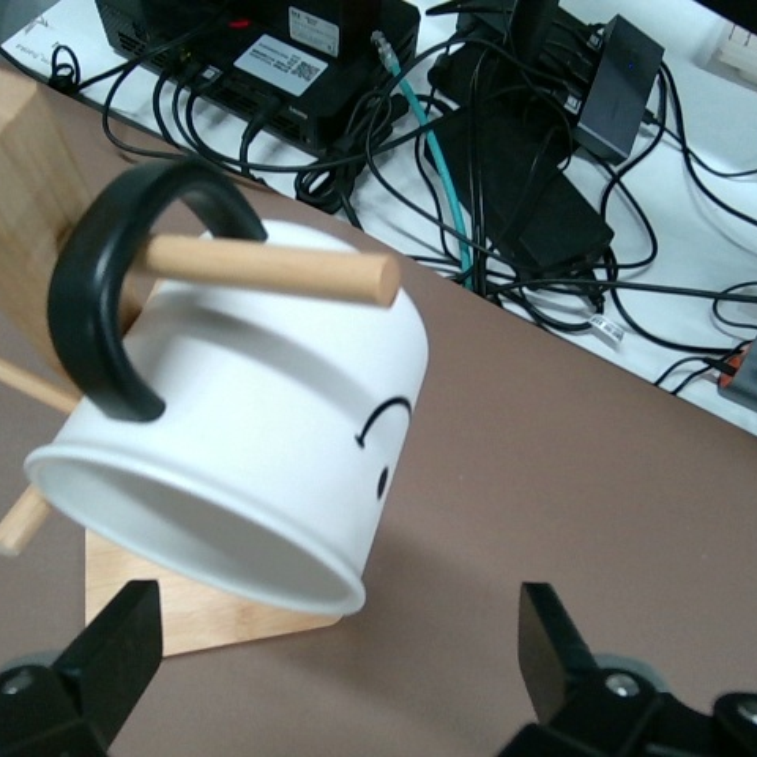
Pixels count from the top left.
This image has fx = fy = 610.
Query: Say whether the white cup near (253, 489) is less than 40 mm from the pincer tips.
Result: no
